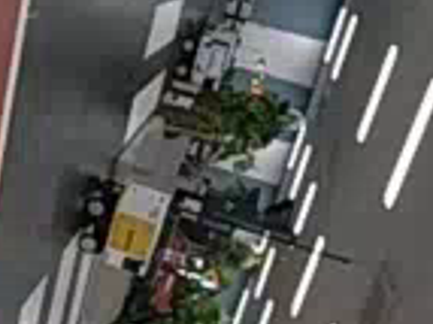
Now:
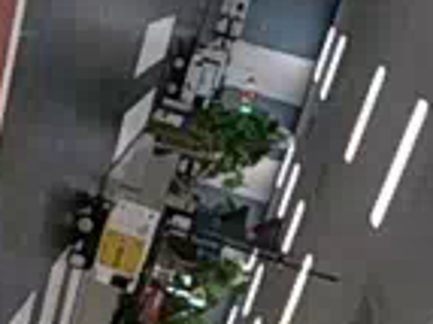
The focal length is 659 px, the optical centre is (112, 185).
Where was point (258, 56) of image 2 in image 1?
[269, 37]
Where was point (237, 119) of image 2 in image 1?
[248, 101]
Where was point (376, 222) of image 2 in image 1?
[389, 202]
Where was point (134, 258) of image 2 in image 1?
[145, 241]
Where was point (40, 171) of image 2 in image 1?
[50, 155]
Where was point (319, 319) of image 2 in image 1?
[331, 300]
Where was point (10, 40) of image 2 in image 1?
[17, 24]
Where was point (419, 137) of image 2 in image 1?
[432, 117]
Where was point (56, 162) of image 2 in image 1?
[65, 146]
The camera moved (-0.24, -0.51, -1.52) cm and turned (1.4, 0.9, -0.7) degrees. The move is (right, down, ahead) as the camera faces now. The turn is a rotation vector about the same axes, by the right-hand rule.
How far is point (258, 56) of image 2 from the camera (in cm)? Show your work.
Same point in image 1: (269, 37)
Lens distortion: small
Without the rotation = (269, 37) rotated by (-1.4, -0.9, 0.7) degrees = (259, 56)
Disparity in x = 259 − 258 = 1 px, too small to triangulate
Depth by eye ≈ 1481.9 cm
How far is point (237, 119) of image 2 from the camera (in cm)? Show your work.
Same point in image 1: (248, 101)
Lens distortion: small
Without the rotation = (248, 101) rotated by (-1.4, -0.9, 0.7) degrees = (238, 119)
Disparity in x = 238 − 237 = 1 px, too small to triangulate
Depth by eye ≈ 936.6 cm
